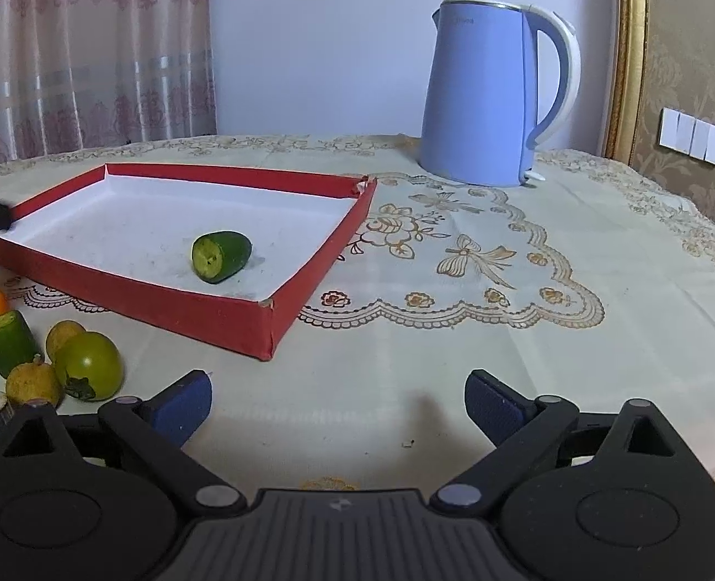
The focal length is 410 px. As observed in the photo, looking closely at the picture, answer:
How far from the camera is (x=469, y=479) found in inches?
2.46

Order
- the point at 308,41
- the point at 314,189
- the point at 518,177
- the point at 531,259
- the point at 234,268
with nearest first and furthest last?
the point at 234,268, the point at 531,259, the point at 314,189, the point at 518,177, the point at 308,41

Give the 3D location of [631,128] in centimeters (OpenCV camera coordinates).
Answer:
(60.2, -34.5, 70.9)

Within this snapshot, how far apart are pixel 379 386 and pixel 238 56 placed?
129.2cm

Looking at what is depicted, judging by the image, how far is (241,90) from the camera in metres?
1.195

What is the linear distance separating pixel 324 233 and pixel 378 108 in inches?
34.76

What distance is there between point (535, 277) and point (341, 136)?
1.502ft

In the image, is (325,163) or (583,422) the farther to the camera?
(325,163)

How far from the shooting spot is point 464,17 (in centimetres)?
39.1

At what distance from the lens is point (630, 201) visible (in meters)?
0.475

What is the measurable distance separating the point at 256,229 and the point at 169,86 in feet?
3.676

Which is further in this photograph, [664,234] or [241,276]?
[664,234]

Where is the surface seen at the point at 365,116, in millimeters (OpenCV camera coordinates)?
(26, -488, 1096)

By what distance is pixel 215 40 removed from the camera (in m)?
1.136

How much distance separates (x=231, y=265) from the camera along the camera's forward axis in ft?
0.838

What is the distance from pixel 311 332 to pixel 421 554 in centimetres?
18.3

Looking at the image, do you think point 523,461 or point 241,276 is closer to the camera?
point 523,461

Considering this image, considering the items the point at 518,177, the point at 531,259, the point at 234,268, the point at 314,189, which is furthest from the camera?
the point at 518,177

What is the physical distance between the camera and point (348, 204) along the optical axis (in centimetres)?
34.3

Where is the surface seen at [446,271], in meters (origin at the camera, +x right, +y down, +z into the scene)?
(0.062, -0.013, 0.287)

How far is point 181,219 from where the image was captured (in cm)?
34.0

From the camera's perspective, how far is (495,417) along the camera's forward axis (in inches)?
4.33

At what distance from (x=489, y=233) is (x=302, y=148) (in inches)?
13.32
